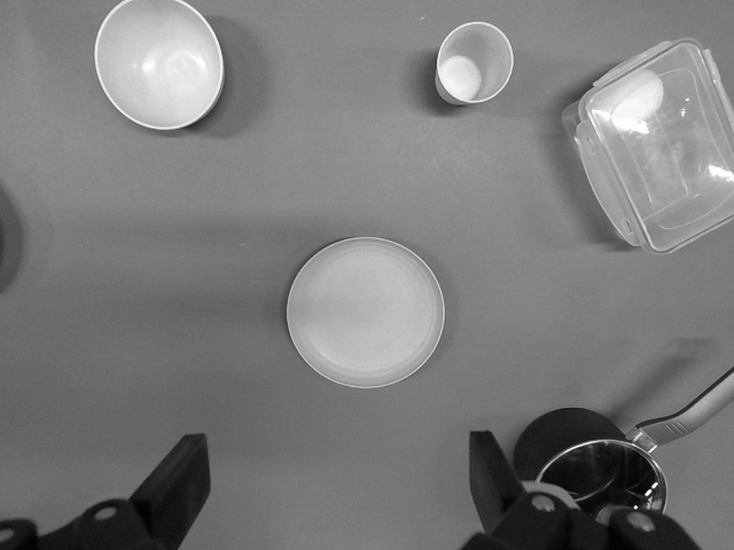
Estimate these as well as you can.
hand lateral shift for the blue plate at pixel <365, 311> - Right 0.3 inches
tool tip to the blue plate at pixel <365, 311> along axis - 16.3 inches
